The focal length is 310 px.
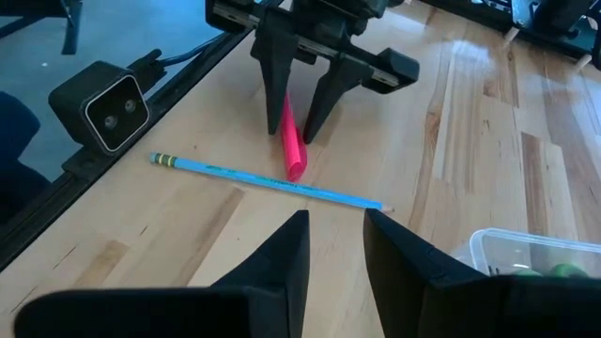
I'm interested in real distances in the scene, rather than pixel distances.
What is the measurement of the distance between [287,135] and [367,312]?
0.471ft

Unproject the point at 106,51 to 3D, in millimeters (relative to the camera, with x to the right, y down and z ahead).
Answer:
(-971, -589, 1471)

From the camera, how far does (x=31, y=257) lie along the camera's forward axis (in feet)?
0.580

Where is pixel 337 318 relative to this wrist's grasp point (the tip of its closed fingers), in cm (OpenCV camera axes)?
(0.9, 7.2, 7.8)

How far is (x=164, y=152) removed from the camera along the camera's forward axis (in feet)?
0.765

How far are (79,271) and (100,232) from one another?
0.082 feet

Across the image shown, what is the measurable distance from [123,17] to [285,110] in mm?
1874

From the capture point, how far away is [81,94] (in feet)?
0.593

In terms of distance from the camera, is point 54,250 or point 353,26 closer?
point 54,250

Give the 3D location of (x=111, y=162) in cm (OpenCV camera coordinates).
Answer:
(-14.0, -0.7, 21.8)

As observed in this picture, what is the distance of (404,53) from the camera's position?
1.236 feet

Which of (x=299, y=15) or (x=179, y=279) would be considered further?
(x=299, y=15)

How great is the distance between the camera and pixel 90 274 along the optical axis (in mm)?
177

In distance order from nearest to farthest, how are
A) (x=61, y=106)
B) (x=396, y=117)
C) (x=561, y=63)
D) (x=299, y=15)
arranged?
(x=61, y=106) → (x=299, y=15) → (x=396, y=117) → (x=561, y=63)

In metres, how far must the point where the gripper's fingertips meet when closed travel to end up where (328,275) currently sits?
0.105

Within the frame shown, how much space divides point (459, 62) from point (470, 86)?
0.046 metres

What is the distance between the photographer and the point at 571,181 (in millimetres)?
298

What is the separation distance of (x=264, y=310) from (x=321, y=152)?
0.221m

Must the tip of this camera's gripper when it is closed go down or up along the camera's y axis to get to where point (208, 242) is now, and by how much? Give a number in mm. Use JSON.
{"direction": "down", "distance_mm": 28}

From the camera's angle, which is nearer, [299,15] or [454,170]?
[299,15]

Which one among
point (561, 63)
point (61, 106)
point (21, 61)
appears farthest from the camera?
point (21, 61)

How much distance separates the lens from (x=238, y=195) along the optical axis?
224 millimetres

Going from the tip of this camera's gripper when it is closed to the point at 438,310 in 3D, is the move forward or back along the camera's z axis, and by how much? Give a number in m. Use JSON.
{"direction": "back", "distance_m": 0.054}

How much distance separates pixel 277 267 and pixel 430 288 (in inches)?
1.21

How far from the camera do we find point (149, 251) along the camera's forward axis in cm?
19.0

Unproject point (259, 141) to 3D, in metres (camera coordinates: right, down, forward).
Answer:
(-0.039, -0.026, 0.256)

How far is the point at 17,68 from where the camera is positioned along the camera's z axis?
132.1cm
